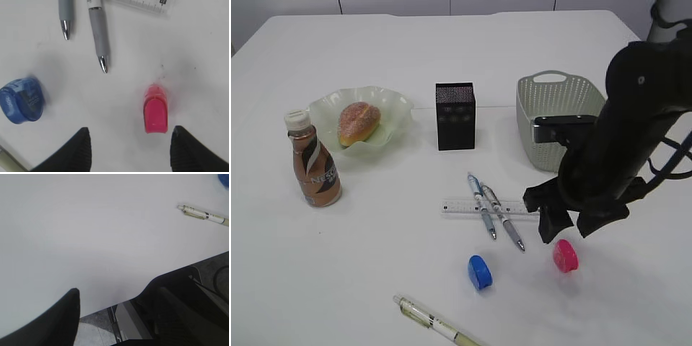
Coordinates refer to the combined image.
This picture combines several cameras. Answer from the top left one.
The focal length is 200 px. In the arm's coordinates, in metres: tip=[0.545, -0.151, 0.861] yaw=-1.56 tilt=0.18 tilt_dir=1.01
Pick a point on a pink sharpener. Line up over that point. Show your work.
Pink sharpener: at (155, 112)
Spot straight below the gripper: (139, 92)
Error right in the image ≈ 0.016 m
Error up in the image ≈ -0.003 m
Image right, in the arm's axes = (cos(yaw), sin(yaw)) = (cos(-1.56), sin(-1.56)) = (0.011, -1.000)
Image up, in the arm's axes = (-sin(yaw), cos(yaw)) = (1.000, 0.011)
Move = error right * image right + error up * image up = 0.016 * (0.011, -1.000) + (-0.003) * (1.000, 0.011) = (-0.003, -0.016) m
Goal = tip + move = (0.545, -0.151) + (-0.003, -0.016) = (0.542, -0.167) m
Distance to move = sqrt((-0.003)^2 + (-0.016)^2) = 0.016 m
Lined up before the move (within 0.02 m)? 0.016 < 0.02, so yes
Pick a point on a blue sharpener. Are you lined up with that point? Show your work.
Blue sharpener: at (23, 100)
Spot straight below the gripper: (139, 92)
Error right in the image ≈ -0.097 m
Error up in the image ≈ -0.002 m
Image right, in the arm's axes = (cos(yaw), sin(yaw)) = (cos(-1.56), sin(-1.56)) = (0.011, -1.000)
Image up, in the arm's axes = (-sin(yaw), cos(yaw)) = (1.000, 0.011)
Move = error right * image right + error up * image up = -0.097 * (0.011, -1.000) + (-0.002) * (1.000, 0.011) = (-0.003, 0.097) m
Goal = tip + move = (0.545, -0.151) + (-0.003, 0.097) = (0.542, -0.054) m
Distance to move = sqrt((-0.003)^2 + 0.097^2) = 0.097 m
Lined up (within 0.02 m)? 0.097 >= 0.02, so no
